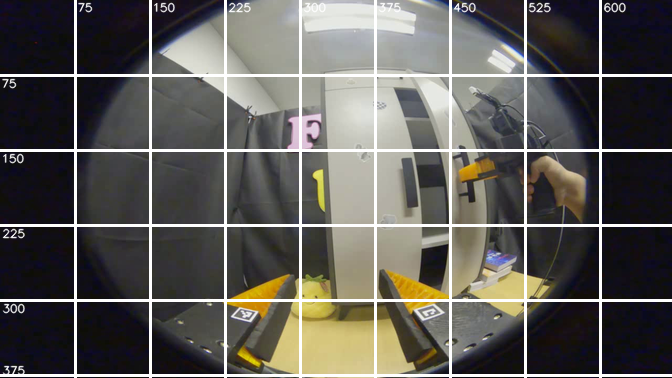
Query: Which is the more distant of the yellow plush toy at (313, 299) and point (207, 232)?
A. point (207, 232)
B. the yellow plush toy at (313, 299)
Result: A.
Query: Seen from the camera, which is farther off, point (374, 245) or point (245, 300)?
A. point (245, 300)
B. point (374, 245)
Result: B.
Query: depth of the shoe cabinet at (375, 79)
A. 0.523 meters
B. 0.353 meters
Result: A.
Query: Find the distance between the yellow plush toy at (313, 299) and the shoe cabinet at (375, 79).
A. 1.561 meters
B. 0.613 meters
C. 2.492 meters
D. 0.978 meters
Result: D.
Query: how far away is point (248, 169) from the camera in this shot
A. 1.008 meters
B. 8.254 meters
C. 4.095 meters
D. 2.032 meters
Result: A.
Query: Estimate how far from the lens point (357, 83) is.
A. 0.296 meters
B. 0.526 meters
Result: B.
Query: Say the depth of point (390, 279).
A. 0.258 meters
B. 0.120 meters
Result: B.
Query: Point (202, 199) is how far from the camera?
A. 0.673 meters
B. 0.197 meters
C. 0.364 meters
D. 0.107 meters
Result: A.
